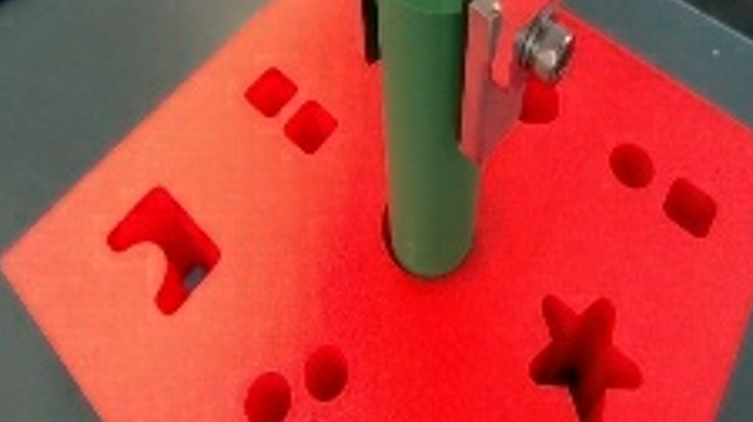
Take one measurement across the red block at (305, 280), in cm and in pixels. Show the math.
True span ≈ 24.3 cm
Endpoints: (66, 199), (713, 419)
Span in the image = √((713 - 66)² + (419 - 199)²) = 683 px
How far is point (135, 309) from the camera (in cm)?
18.5
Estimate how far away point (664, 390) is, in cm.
17.2
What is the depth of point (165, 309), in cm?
19.2
